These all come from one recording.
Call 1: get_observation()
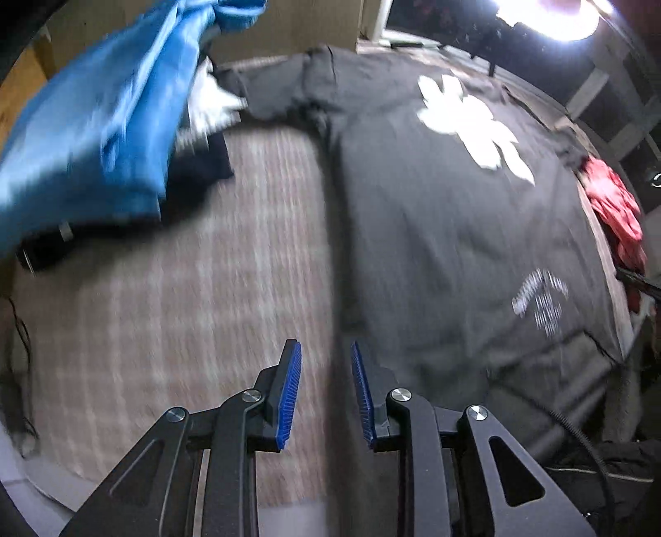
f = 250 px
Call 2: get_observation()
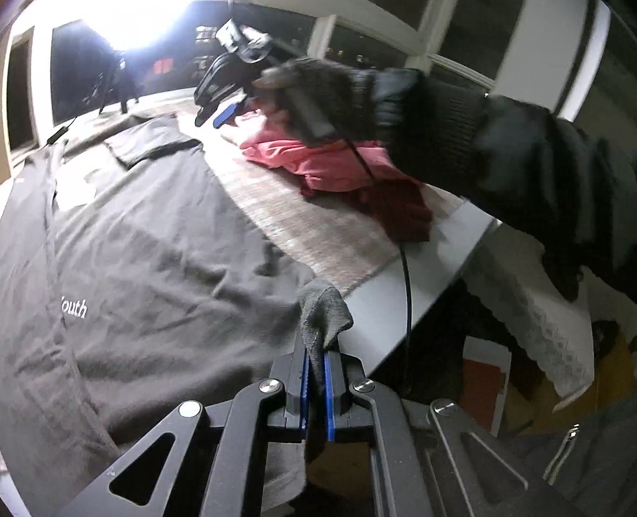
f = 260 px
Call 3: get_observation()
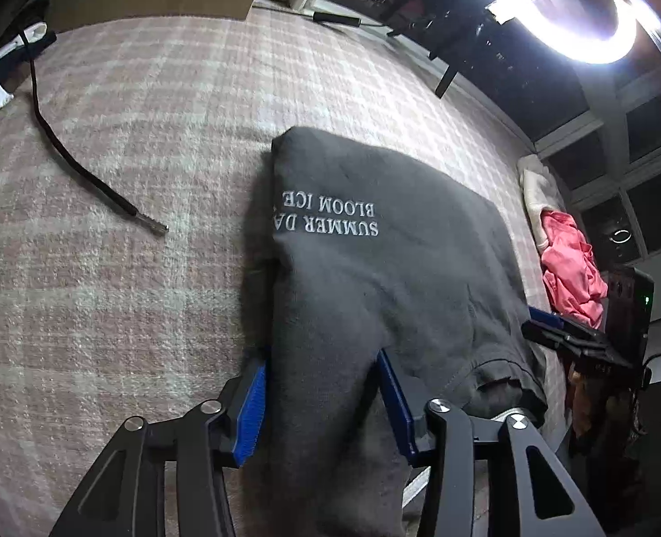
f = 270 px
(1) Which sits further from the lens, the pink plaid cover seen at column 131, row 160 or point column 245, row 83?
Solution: point column 245, row 83
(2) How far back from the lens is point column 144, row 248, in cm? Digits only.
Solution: 10.1
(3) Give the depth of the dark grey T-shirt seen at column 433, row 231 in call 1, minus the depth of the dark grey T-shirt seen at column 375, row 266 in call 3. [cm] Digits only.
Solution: 2.8
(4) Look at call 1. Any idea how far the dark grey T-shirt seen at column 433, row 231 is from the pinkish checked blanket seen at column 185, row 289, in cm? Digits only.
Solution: 18.1
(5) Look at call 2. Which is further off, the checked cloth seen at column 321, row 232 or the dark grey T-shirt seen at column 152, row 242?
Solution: checked cloth
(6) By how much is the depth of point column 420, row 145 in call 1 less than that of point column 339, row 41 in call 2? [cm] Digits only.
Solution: 55.5
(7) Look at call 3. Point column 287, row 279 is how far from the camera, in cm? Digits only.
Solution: 10.8
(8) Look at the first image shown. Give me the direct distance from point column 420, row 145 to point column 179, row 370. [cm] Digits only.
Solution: 27.0
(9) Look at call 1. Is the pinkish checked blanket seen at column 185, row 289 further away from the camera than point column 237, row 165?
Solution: no
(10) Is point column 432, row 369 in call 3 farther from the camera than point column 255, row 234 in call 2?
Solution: no
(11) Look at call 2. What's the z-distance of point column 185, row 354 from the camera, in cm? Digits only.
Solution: 15.2
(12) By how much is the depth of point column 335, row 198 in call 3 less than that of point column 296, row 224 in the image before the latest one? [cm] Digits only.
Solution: 13.8
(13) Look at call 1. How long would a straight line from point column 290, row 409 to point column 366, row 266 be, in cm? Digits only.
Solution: 10.5
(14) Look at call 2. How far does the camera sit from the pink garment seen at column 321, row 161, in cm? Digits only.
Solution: 30.6
